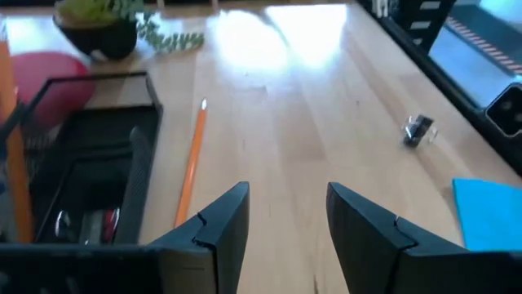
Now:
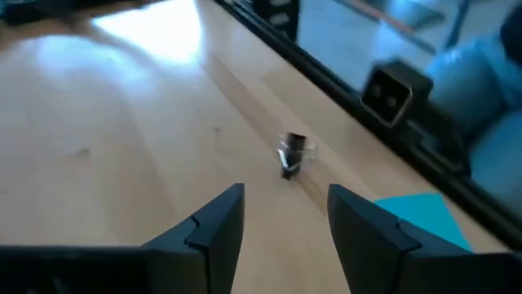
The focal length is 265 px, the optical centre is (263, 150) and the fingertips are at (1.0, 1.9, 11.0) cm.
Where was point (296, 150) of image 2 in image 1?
[424, 126]
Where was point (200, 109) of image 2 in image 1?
[346, 85]
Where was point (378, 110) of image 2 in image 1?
[500, 124]
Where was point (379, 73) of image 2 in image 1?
[514, 90]
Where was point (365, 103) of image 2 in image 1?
[490, 115]
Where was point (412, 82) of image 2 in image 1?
out of view
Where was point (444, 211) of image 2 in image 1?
out of view
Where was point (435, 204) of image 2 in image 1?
out of view
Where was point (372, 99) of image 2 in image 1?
[498, 112]
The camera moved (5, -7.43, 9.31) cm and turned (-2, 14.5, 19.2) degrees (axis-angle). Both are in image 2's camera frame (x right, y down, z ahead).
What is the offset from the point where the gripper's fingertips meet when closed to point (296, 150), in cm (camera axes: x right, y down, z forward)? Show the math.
Match in image 1: (424, 126)
Lens distortion: small
With the camera's turn undone = (424, 126) rotated by (2, -14.5, -19.2) degrees = (329, 83)
Parallax in y = 83 − 150 = -67 px
Pixels from centre = 83 − 150 = -67 px
Depth = (focal length × move down − pixels from centre × move ahead) ÷ parallax = (265 × (-7.43) − (-67) × 9.31) ÷ (-67) = (-1968.95 − (-623.77)) ÷ (-67) = -1345.18 ÷ (-67) = 20.1 cm
Right of the camera = (x − centre x) × depth ÷ focal length = (296 − 263) × 20.1 ÷ 265 = 2.5 cm
Down from the camera = (y − centre y) × depth ÷ focal length = (150 − 150) × 20.1 ÷ 265 = 0.0 cm
Offset = (right, down, depth) − fingertips = (2.5, 0.0, 20.1) − (1.0, 1.9, 11.0) = (1.5, -1.9, 9.1) cm
Would closing now pinch that exact spot? no
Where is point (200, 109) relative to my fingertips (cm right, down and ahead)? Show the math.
Match in image 1: (346, 85)
Lens distortion: small
With the camera's turn undone = (346, 85) rotated by (2, -14.5, -19.2) degrees = (252, 65)
Parallax in x = 252 − 200 = 52 px
Pixels from centre = 252 − 263 = -11 px
Depth = (focal length × move right − pixels from centre × move ahead) ÷ parallax = (265 × 5 − (-11) × 9.31) ÷ 52 = (1325 − (-102.41)) ÷ 52 = 1427.41 ÷ 52 = 27.5 cm
Right of the camera = (x − centre x) × depth ÷ focal length = (200 − 263) × 27.5 ÷ 265 = -6.5 cm
Down from the camera = (y − centre y) × depth ÷ focal length = (109 − 150) × 27.5 ÷ 265 = -4.3 cm
Offset = (right, down, depth) − fingertips = (-6.5, -4.3, 27.5) − (1.0, 1.9, 11.0) = (-7.5, -6.2, 16.5) cm
Would closing now pinch that exact spot? no
